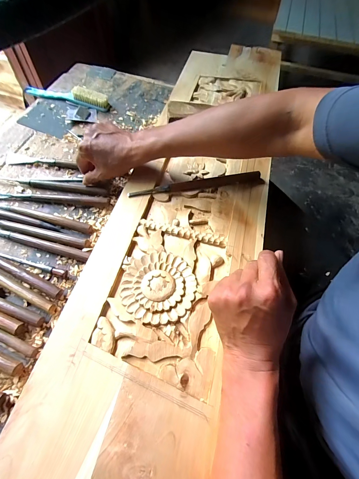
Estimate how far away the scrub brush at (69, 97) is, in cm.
63.3
